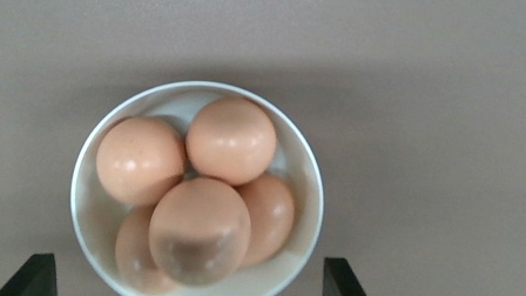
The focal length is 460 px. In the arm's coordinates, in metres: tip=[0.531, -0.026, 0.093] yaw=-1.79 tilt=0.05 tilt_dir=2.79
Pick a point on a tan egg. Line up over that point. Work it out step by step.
Tan egg: at (233, 134)
Where the gripper would land: (197, 238)
Error right in the picture ≈ 0.015 m
Error up in the picture ≈ 0.038 m
Picture right, in the arm's axes = (cos(yaw), sin(yaw)) = (cos(-1.79), sin(-1.79)) = (-0.217, -0.976)
Picture up, in the arm's axes = (-sin(yaw), cos(yaw)) = (0.976, -0.217)
Move = error right × picture right + error up × picture up = 0.015 × (-0.217, -0.976) + 0.038 × (0.976, -0.217) = (0.034, -0.023) m
Goal = tip + move = (0.531, -0.026) + (0.034, -0.023) = (0.565, -0.049) m
Distance to move = √(0.034² + (-0.023)²) = 0.041 m
Lined up already (within 0.02 m)? 0.041 ≥ 0.02, so no
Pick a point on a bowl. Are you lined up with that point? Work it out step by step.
Bowl: at (175, 102)
Where the gripper would land: (197, 238)
Error right in the picture ≈ -0.013 m
Error up in the picture ≈ 0.047 m
Picture right, in the arm's axes = (cos(yaw), sin(yaw)) = (cos(-1.79), sin(-1.79)) = (-0.217, -0.976)
Picture up, in the arm's axes = (-sin(yaw), cos(yaw)) = (0.976, -0.217)
Move = error right × picture right + error up × picture up = -0.013 × (-0.217, -0.976) + 0.047 × (0.976, -0.217) = (0.049, 0.002) m
Goal = tip + move = (0.531, -0.026) + (0.049, 0.002) = (0.580, -0.024) m
Distance to move = √(0.049² + 0.002²) = 0.049 m
Lined up (within 0.02 m)? 0.049 ≥ 0.02, so no
